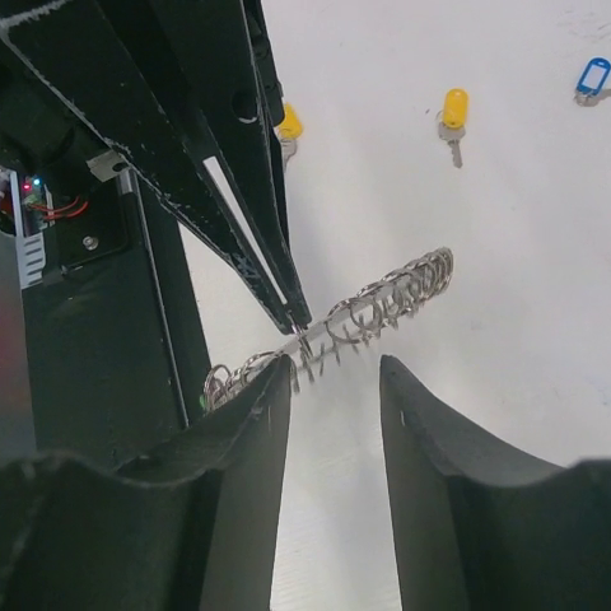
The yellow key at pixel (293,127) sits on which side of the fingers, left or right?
left
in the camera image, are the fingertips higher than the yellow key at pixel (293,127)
no
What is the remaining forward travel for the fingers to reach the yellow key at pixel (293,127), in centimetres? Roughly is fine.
39
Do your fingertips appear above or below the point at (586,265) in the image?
below
